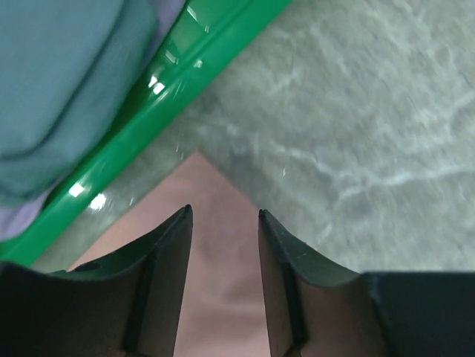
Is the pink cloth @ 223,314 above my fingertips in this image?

No.

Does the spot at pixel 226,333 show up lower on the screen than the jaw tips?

Yes.

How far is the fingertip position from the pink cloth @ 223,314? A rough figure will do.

The fingertips are 4 in from the pink cloth @ 223,314.

